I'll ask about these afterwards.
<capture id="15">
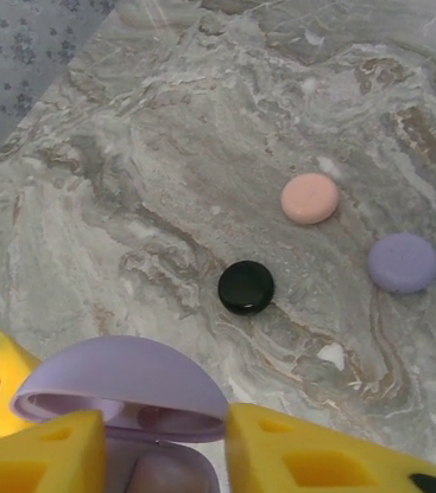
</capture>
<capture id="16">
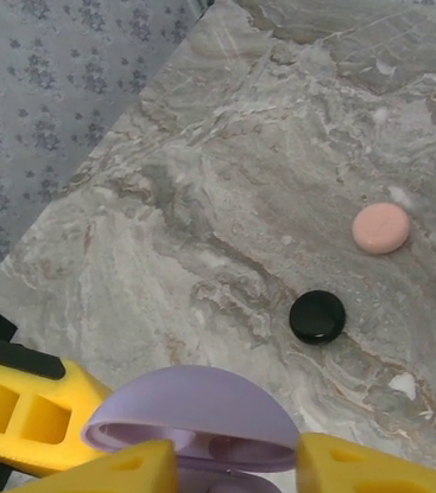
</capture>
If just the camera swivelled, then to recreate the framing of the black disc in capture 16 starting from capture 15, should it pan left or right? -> left
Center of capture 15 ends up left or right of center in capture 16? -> right
